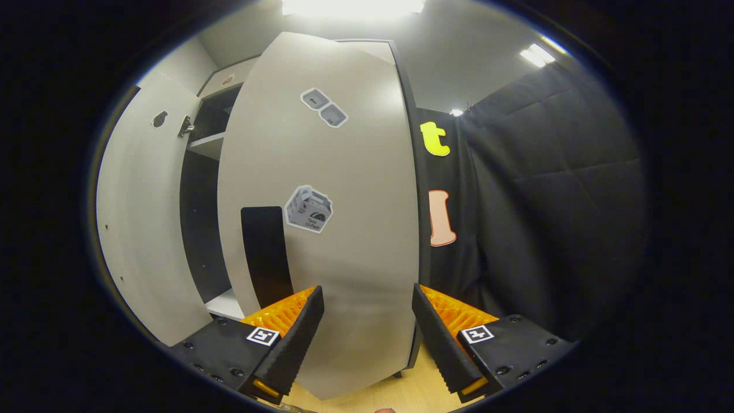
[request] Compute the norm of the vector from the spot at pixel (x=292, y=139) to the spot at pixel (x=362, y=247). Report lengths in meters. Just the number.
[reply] 0.203
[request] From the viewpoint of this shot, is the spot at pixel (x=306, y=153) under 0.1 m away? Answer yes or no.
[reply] No.
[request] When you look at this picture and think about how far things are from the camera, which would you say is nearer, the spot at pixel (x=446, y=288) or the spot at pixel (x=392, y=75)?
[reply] spot at pixel (x=392, y=75)
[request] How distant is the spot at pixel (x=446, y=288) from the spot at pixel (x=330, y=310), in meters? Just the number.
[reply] 0.818
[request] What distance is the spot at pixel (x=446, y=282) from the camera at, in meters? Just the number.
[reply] 0.834
